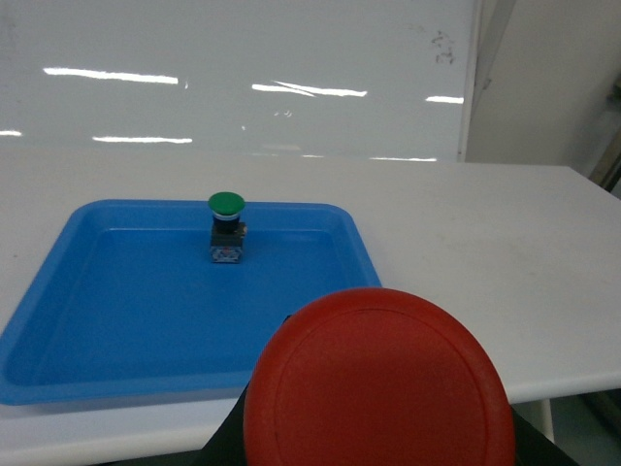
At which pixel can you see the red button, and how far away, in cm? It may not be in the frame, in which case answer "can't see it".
(379, 388), 6.9 cm

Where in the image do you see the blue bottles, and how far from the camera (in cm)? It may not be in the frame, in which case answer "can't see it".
can't see it

